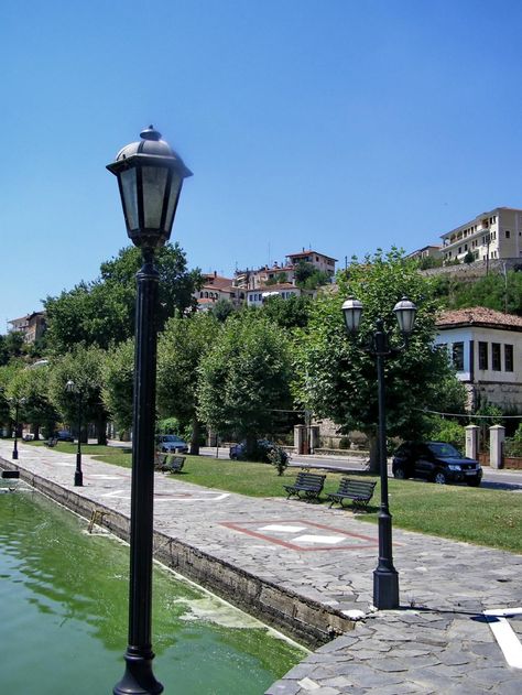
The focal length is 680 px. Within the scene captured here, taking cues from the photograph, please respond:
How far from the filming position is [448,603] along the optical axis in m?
8.00

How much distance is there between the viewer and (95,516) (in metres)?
17.4

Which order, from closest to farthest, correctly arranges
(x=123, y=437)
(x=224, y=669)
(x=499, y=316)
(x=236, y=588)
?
(x=224, y=669) < (x=236, y=588) < (x=499, y=316) < (x=123, y=437)

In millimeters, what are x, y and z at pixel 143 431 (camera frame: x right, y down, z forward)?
(-699, 499, 4078)

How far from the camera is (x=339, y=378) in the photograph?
2691 centimetres

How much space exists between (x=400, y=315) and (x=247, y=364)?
83.8ft

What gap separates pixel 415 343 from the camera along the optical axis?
85.3ft

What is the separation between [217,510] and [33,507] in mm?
7881

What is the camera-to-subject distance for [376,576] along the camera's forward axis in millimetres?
7789

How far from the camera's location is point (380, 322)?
9250mm

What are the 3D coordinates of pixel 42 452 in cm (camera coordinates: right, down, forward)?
(-1597, 764, 5000)

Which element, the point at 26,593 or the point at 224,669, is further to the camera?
the point at 26,593

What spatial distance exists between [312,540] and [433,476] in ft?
44.9

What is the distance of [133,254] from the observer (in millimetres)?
66562

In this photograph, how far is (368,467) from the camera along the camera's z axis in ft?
104

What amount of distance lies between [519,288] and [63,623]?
77628 millimetres

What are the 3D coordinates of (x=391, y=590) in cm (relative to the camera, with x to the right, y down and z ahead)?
(149, 278, 780)

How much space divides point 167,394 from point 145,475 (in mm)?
38001

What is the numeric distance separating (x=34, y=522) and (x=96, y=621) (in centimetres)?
1002

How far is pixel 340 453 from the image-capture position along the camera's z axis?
153 ft

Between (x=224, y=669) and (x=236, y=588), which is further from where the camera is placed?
(x=236, y=588)

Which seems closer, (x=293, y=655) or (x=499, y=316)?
(x=293, y=655)

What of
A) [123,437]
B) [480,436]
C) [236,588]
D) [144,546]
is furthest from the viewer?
[123,437]
